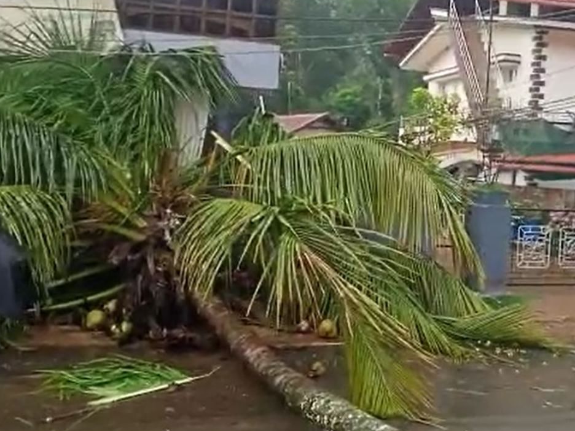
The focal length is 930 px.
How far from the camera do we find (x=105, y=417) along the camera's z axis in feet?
12.0

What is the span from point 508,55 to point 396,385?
2.88 metres

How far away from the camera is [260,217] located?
3.77 meters

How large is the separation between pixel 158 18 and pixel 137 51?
51 centimetres

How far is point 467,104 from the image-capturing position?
5.60 m

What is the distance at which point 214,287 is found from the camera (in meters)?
4.77

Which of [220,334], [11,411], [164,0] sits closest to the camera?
[11,411]

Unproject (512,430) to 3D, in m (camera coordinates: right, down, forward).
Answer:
(0.88, 0.84, 3.61)

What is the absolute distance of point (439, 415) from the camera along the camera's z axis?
12.3ft

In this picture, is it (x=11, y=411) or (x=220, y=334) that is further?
(x=220, y=334)

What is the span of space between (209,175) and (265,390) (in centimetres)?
126

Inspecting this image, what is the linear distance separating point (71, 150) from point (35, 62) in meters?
0.67

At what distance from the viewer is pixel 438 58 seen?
5.62 metres

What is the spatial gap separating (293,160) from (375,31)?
1749 mm

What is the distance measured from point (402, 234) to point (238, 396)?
1.01 metres

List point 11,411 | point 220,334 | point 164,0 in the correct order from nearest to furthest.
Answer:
point 11,411
point 220,334
point 164,0

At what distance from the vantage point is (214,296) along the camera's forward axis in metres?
4.85

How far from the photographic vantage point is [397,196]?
4.16 meters

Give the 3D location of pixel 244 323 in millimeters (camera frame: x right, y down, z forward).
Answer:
(-215, 539, 4643)

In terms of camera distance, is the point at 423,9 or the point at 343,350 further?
the point at 423,9

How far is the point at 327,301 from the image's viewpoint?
12.2 feet

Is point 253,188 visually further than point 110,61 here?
No

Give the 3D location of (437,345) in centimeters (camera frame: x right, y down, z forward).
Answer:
(66, 57, 408)
